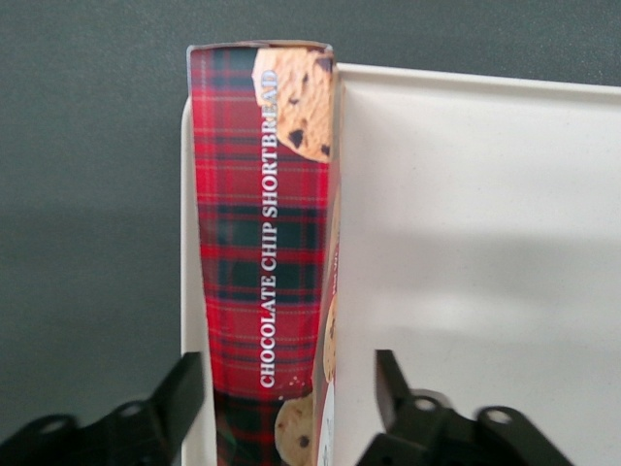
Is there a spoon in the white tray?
No, there isn't.
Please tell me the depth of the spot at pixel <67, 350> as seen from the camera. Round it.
23cm
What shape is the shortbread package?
It is a long, narrow rectangular box.
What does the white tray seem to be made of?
Probably plastic
